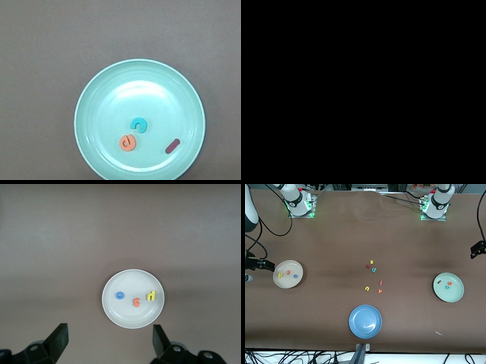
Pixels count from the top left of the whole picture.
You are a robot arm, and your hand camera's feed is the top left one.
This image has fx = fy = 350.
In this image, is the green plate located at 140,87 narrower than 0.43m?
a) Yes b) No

a) Yes

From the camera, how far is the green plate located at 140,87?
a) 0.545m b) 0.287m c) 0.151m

a) 0.545m

